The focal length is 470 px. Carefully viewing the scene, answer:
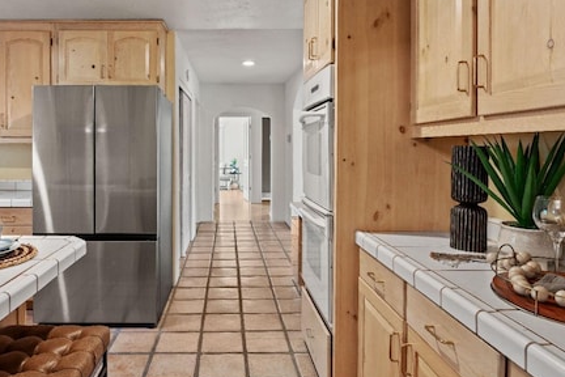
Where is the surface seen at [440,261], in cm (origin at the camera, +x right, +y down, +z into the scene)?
(52, 24, 165)

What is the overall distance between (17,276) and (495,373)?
4.09 ft

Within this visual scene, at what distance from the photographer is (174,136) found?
408 centimetres

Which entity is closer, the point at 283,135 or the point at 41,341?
the point at 41,341

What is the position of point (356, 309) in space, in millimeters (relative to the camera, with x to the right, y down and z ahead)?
(327, 546, 2197)

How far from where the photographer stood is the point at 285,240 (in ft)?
21.4

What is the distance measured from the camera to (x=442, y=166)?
222 cm

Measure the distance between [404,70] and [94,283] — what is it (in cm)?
244

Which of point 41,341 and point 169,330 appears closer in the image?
point 41,341

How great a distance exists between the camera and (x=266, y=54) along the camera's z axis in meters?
5.39

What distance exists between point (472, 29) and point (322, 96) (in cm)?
77

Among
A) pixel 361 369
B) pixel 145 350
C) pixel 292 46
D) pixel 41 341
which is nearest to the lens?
pixel 41 341

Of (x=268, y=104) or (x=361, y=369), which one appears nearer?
(x=361, y=369)

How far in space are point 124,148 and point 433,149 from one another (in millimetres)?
2013

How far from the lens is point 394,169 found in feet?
7.15

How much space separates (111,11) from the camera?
3338mm

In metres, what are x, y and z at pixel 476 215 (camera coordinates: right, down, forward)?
(0.70, 0.10, 1.80)

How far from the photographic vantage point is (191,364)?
2.72m

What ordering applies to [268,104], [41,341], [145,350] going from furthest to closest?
[268,104] > [145,350] > [41,341]

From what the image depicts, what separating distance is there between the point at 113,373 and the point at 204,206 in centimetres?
543

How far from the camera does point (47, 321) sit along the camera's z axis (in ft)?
10.5

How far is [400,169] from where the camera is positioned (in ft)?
7.16

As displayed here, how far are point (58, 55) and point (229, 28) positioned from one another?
1436 millimetres
